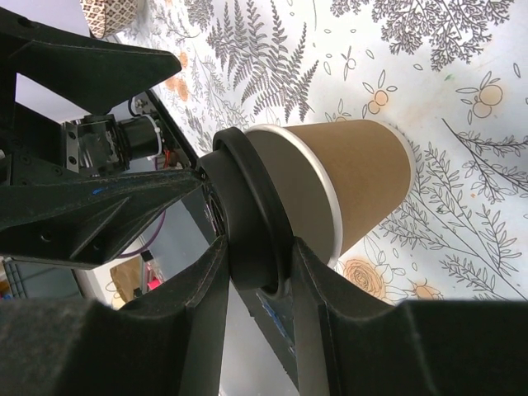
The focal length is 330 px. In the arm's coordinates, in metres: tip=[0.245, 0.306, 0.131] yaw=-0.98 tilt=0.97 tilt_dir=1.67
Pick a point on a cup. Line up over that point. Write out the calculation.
Cup: at (340, 175)
Where the gripper would land: (401, 181)
Error right in the picture ≈ 0.008 m, ignoring height (the point only appears left of the landing spot because of the viewpoint)
Error up in the picture ≈ 0.027 m
Picture right, in the arm's axes = (cos(yaw), sin(yaw)) = (cos(-0.98), sin(-0.98)) = (0.557, -0.830)
Picture up, in the arm's axes = (-sin(yaw), cos(yaw)) = (0.830, 0.557)
Move = error right × picture right + error up × picture up = 0.008 × (0.557, -0.830) + 0.027 × (0.830, 0.557) = (0.027, 0.008) m
Goal = tip + move = (0.245, 0.306) + (0.027, 0.008) = (0.272, 0.314) m
Length of the move = √(0.027² + 0.008²) = 0.028 m
Already lined up (within 0.02 m)? 0.028 ≥ 0.02, so no
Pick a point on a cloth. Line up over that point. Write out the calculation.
Cloth: at (433, 68)
Where the gripper would land: (401, 181)
Error right in the picture ≈ 0.006 m
Error up in the picture ≈ 0.070 m
Picture right, in the arm's axes = (cos(yaw), sin(yaw)) = (cos(-0.98), sin(-0.98)) = (0.557, -0.830)
Picture up, in the arm's axes = (-sin(yaw), cos(yaw)) = (0.830, 0.557)
Move = error right × picture right + error up × picture up = 0.006 × (0.557, -0.830) + 0.070 × (0.830, 0.557) = (0.061, 0.034) m
Goal = tip + move = (0.245, 0.306) + (0.061, 0.034) = (0.306, 0.340) m
Length of the move = √(0.061² + 0.034²) = 0.070 m
Already lined up (within 0.02 m)? 0.070 ≥ 0.02, so no
